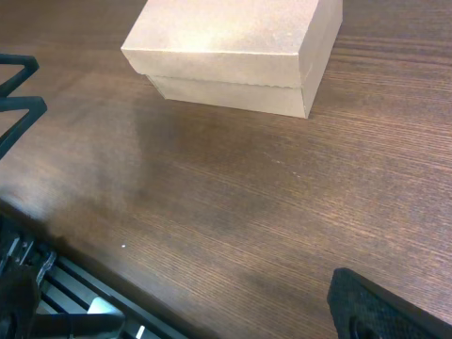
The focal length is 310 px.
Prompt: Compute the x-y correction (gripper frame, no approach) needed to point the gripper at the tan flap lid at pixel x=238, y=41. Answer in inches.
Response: Move the gripper 1.8in right and 2.4in up.

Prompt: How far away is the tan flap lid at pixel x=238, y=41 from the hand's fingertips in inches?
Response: I'd put it at 9.2in.

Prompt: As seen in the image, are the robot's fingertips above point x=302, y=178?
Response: No.

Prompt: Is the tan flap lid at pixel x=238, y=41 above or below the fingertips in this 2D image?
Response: In the 2D image, the tan flap lid at pixel x=238, y=41 is above the fingertips.

